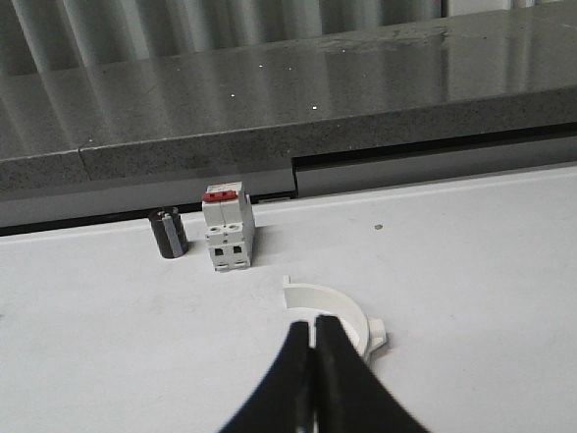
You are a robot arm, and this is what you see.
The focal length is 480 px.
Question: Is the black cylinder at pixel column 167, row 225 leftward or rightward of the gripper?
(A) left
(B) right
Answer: (A) left

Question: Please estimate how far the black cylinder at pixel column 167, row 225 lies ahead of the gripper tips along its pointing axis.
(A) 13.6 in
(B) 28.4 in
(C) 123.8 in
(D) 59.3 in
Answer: (A) 13.6 in

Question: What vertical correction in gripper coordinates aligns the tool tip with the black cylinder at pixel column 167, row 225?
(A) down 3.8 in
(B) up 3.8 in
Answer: (A) down 3.8 in

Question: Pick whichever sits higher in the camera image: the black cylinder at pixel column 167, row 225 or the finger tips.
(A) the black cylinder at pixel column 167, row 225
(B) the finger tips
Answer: (A) the black cylinder at pixel column 167, row 225

